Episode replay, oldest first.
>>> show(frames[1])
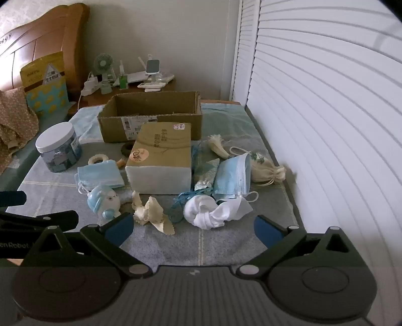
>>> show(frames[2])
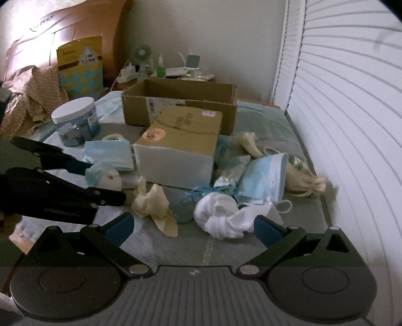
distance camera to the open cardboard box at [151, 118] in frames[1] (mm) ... 350
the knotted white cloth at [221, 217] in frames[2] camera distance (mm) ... 175
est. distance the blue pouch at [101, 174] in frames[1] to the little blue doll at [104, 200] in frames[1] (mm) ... 71
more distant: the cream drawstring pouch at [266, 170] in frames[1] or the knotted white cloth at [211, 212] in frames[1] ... cream drawstring pouch
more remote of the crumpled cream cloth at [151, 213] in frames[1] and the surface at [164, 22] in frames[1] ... surface at [164, 22] in frames[1]
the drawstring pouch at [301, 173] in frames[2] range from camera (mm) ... 229
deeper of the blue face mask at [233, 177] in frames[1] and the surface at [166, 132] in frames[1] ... surface at [166, 132] in frames[1]
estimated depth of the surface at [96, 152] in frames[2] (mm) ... 244
